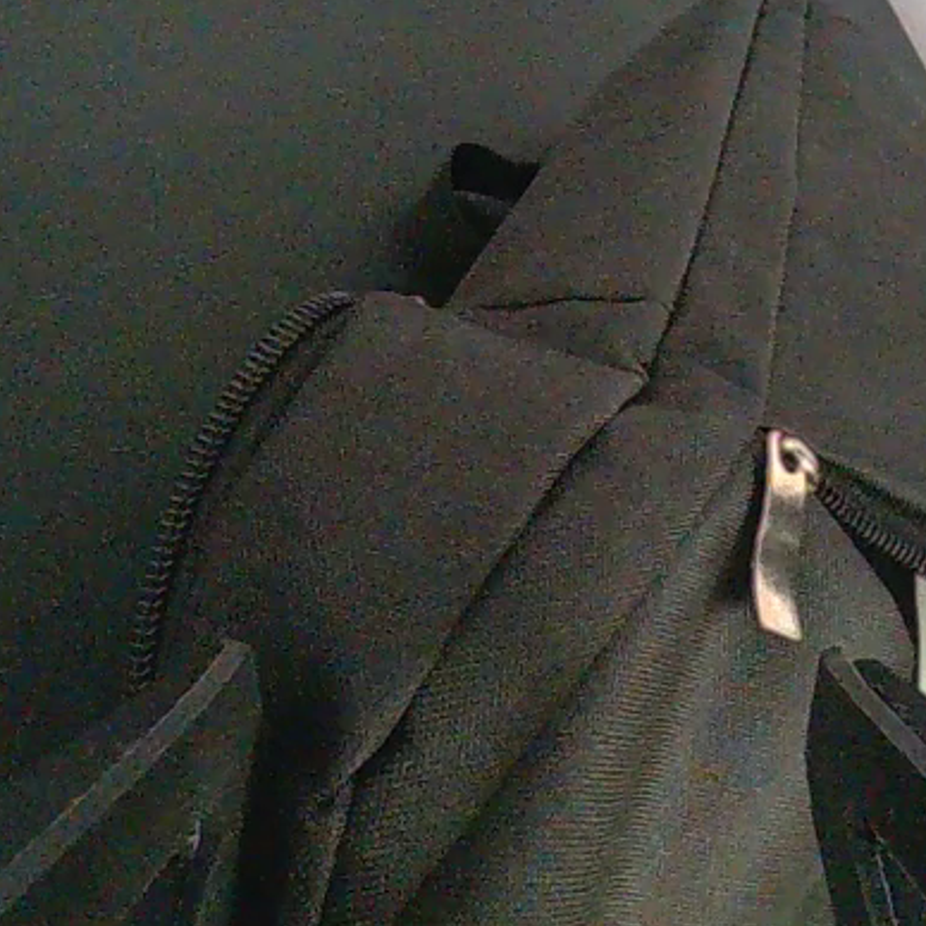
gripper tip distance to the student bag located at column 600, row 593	2.4 cm.
